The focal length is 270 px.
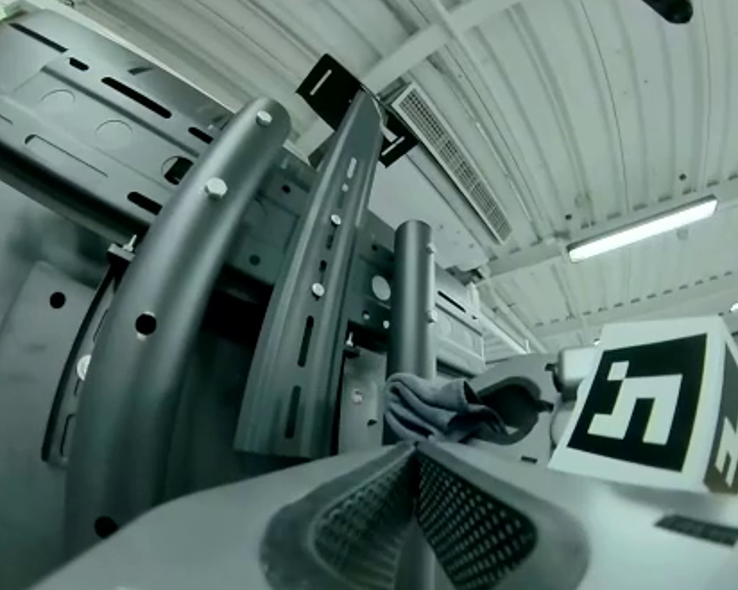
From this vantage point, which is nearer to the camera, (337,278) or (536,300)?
(337,278)

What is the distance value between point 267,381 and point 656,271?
3651mm

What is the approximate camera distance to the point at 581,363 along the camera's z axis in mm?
108

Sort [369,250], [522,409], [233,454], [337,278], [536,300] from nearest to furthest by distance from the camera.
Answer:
[522,409], [233,454], [337,278], [369,250], [536,300]

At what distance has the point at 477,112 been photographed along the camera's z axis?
4.270 feet

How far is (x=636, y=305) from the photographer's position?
8.085 ft

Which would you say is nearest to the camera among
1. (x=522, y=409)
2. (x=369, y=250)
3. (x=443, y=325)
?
(x=522, y=409)

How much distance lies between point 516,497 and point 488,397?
137mm

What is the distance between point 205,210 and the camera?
0.485ft

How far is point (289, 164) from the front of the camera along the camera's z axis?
16.68 inches

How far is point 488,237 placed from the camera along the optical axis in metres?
1.765

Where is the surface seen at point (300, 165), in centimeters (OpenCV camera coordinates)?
(-12.2, -22.2, 44.5)

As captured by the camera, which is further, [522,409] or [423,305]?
[423,305]

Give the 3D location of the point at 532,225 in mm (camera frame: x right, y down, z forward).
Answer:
(1308, -586, 1914)

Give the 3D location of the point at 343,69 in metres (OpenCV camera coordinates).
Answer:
(-0.059, -0.418, 0.426)

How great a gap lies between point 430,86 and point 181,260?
1625mm

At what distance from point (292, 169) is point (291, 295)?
29.3 cm

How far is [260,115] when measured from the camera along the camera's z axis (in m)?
0.194

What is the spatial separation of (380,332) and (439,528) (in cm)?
20.8

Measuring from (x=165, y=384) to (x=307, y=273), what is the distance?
0.149 metres

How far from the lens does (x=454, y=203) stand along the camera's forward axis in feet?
5.187

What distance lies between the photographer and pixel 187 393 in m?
0.186

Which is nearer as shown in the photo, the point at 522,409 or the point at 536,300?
the point at 522,409
